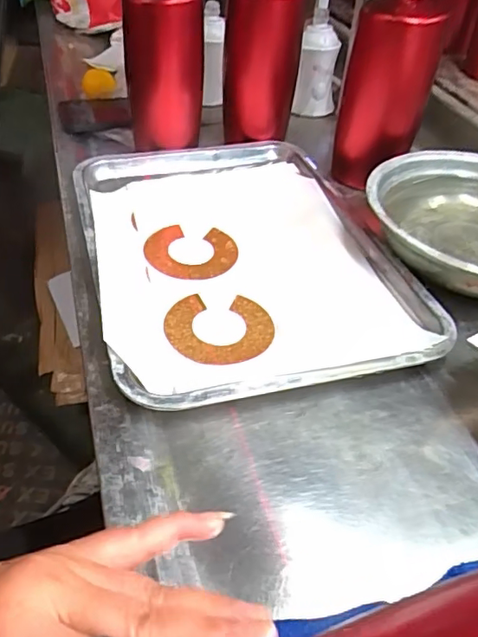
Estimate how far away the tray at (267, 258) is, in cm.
48.6
